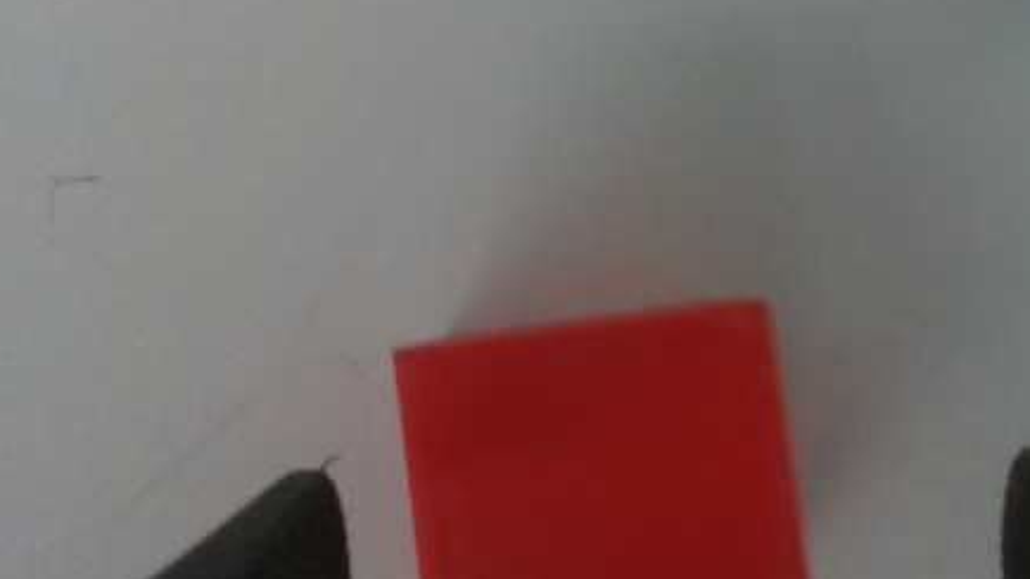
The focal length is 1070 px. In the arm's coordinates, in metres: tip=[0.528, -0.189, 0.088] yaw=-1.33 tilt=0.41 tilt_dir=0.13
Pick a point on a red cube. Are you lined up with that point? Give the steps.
Red cube: pixel (601, 487)
Going straight down, the gripper lands at: (671, 478)
Gap right in the picture ≈ -0.009 m
Gap up in the picture ≈ -0.001 m
Picture right, in the arm's axes = (cos(yaw), sin(yaw)) = (cos(-1.33), sin(-1.33)) = (0.238, -0.971)
Picture up, in the arm's axes = (-sin(yaw), cos(yaw)) = (0.971, 0.238)
Move = gap right × picture right + gap up × picture up = -0.009 × (0.238, -0.971) + (-0.001) × (0.971, 0.238) = (-0.003, 0.009) m
Goal = tip + move = (0.528, -0.189) + (-0.003, 0.009) = (0.525, -0.180) m
Length of the move = √((-0.003)² + 0.009²) = 0.009 m
Lined up (within 0.02 m)? 0.009 < 0.02, so yes
